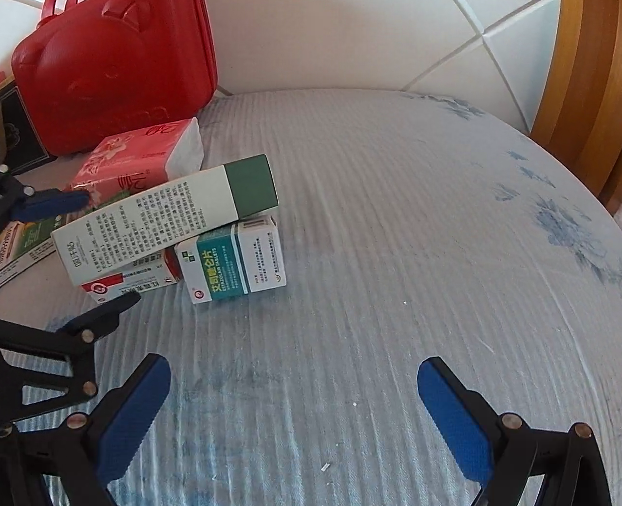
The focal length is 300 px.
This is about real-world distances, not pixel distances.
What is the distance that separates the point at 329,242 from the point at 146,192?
0.128m

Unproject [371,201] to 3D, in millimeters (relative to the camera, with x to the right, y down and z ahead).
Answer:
(51, -43, 247)

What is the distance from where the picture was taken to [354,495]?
0.110m

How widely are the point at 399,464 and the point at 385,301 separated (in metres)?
0.100

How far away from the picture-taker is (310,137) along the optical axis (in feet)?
1.053

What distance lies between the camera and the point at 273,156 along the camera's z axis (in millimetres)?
297

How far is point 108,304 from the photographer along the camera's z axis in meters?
0.138

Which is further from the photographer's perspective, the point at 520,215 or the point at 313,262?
the point at 520,215

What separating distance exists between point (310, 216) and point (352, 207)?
0.117 feet

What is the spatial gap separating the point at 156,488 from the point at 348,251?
0.642 ft

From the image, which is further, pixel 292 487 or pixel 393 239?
pixel 393 239

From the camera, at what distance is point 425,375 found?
100 millimetres

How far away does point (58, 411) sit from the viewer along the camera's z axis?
0.405 feet

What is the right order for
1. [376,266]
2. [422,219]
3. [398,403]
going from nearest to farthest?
1. [398,403]
2. [376,266]
3. [422,219]

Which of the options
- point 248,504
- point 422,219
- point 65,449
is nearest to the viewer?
point 65,449

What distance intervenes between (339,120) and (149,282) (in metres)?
0.293

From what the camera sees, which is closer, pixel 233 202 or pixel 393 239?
pixel 233 202

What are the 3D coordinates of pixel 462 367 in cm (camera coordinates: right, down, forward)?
(9.2, 6.6, 15.2)

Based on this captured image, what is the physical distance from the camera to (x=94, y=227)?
5.16 inches

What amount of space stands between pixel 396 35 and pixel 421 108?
0.142m

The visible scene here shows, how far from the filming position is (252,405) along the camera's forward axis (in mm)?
142

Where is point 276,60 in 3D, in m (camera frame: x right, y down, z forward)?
(-0.051, -0.316, 0.415)

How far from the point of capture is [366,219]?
232 mm
